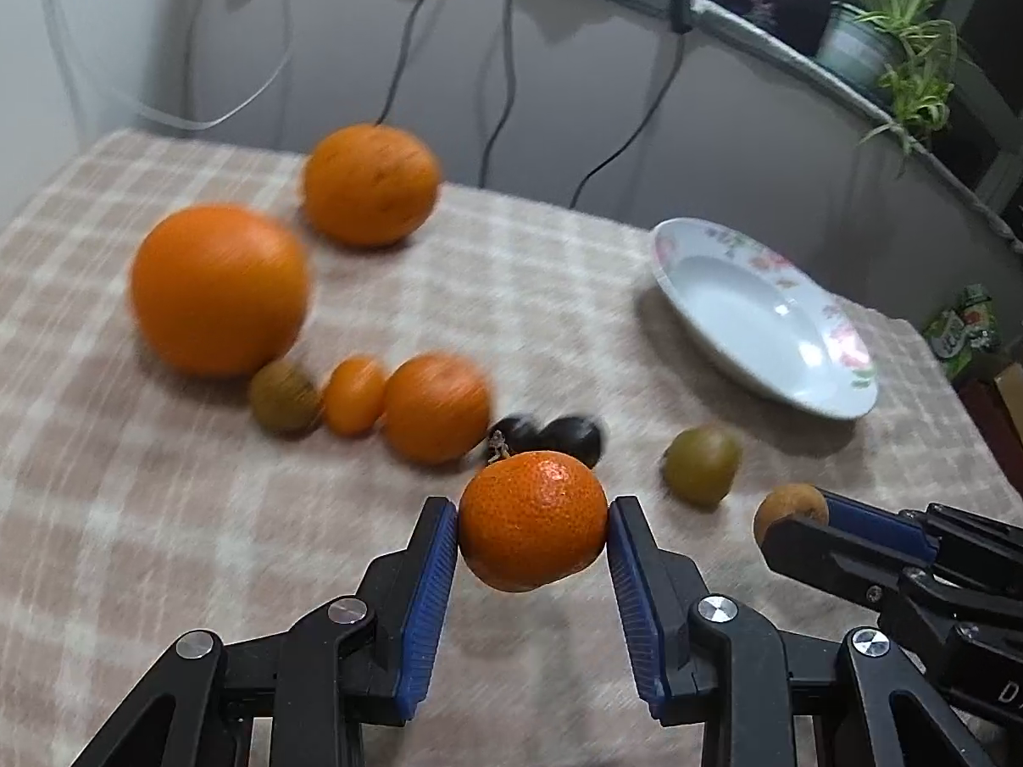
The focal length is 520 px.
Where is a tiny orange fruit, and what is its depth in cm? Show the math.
Location: (354, 393)
Opposite edges: (347, 437), (359, 354)
Apparent span = sqrt((359 - 347)**2 + (437 - 354)**2) = 84 px
Real span ~ 3.0 cm
Distance = focal length * real span / apparent span = 520 * 3.0 / 84 = 18.6 cm
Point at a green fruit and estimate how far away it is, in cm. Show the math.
Location: (700, 464)
Opposite edges: (682, 501), (719, 427)
Apparent span = sqrt((719 - 682)**2 + (501 - 427)**2) = 83 px
Real span ~ 3.4 cm
Distance = focal length * real span / apparent span = 520 * 3.4 / 83 = 21.3 cm
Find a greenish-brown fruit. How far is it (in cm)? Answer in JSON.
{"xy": [280, 398], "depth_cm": 16.1}
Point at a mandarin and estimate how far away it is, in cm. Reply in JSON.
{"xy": [533, 534], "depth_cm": 10.8}
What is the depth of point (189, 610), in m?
0.12
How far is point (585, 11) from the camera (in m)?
0.40
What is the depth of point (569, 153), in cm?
51.0
